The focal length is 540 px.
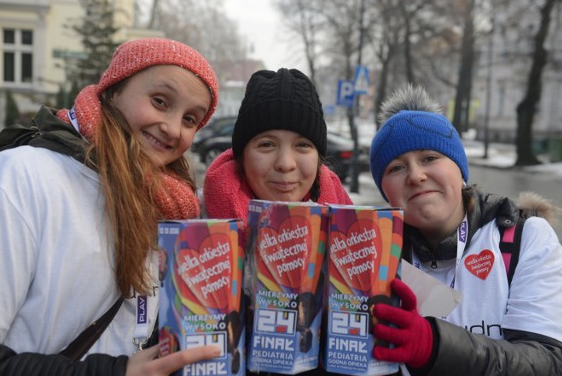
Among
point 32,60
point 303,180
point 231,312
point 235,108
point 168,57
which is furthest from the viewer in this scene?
point 235,108

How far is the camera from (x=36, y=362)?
132cm

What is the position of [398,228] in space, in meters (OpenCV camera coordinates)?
(0.29, 0.10, 1.32)

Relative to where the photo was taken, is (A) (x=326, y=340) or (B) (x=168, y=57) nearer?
(A) (x=326, y=340)

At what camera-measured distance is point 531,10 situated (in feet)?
75.1

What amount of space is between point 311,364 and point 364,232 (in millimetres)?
348

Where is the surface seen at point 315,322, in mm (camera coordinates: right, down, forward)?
(84, 326, 1323)

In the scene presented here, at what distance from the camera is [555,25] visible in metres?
28.0

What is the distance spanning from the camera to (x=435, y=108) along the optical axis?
2.21m

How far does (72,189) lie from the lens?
1.47m

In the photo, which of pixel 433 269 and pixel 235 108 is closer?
pixel 433 269

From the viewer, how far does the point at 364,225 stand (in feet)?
4.22

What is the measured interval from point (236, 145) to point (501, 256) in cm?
103

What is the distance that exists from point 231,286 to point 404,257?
95 cm

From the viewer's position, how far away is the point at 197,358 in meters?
1.21

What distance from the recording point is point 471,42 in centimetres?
2740

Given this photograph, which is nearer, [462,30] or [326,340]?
[326,340]

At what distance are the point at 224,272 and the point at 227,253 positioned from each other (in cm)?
4

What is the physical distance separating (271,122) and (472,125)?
56.4 m

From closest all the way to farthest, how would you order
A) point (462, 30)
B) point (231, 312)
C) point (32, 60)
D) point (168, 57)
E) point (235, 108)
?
1. point (231, 312)
2. point (168, 57)
3. point (32, 60)
4. point (462, 30)
5. point (235, 108)

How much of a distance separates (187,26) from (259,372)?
4527cm

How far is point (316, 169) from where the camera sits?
6.63 feet

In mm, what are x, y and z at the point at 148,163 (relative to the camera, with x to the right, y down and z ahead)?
(-391, -72, 1602)
